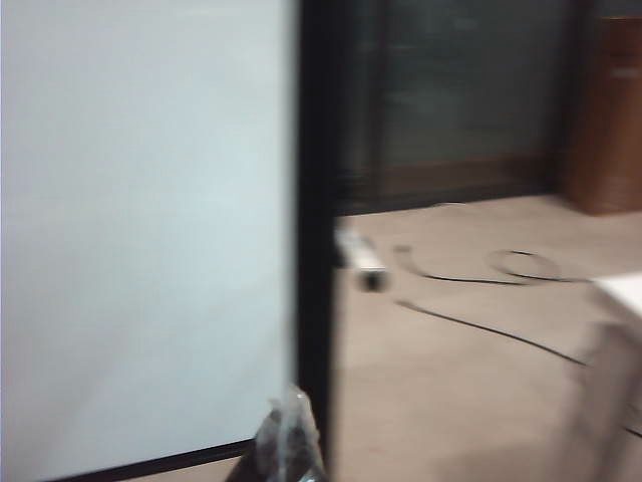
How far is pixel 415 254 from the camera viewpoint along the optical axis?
2.160 metres

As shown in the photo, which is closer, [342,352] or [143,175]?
[143,175]

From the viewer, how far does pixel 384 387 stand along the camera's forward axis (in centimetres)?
137.0

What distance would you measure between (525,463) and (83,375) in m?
1.129

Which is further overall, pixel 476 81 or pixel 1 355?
pixel 476 81

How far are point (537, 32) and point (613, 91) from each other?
473mm

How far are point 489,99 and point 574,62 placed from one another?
0.485m

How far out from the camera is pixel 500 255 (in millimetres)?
2126

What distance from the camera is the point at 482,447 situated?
1169mm

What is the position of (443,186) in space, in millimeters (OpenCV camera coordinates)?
(674, -307, 2625)

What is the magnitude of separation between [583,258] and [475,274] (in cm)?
53.3

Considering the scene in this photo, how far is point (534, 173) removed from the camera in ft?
8.865

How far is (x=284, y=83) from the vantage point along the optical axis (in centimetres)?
27.7

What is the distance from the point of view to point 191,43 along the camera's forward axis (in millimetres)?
259

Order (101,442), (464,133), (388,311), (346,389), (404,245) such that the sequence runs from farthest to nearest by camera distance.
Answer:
(464,133) → (404,245) → (388,311) → (346,389) → (101,442)

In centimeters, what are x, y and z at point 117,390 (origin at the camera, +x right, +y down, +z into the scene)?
(-15.4, 11.1, 33.8)

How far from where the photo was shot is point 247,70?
0.886ft

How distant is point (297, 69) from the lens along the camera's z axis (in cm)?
27.0

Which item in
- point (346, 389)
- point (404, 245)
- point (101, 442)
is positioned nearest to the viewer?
point (101, 442)

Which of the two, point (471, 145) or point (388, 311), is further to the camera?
point (471, 145)

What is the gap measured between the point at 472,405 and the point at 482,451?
15.8 cm

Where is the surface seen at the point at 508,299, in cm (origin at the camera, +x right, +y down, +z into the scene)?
(70.8, 23.5, 178.7)

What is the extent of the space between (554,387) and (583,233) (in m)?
1.242
